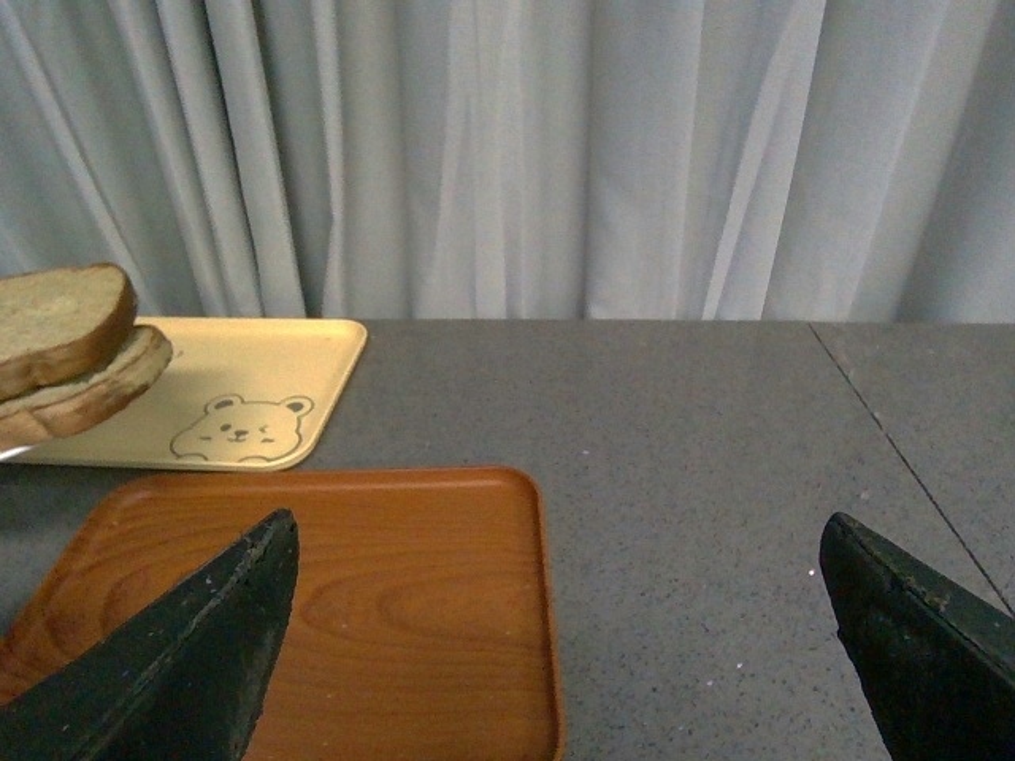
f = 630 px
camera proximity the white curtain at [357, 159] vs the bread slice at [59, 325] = The bread slice.
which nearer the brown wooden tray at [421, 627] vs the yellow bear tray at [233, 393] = The brown wooden tray.
